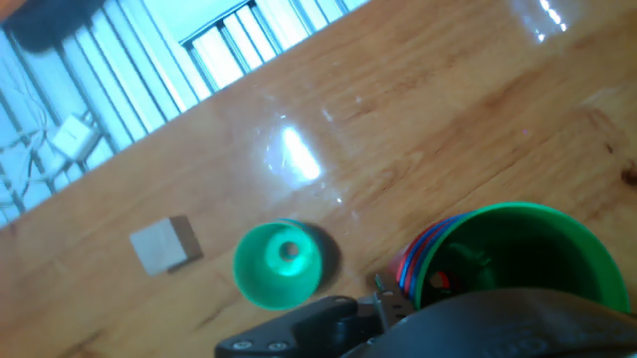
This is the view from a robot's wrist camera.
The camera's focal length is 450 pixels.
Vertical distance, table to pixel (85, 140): 20 millimeters
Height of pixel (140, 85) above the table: 0 millimeters
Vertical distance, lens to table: 528 millimeters
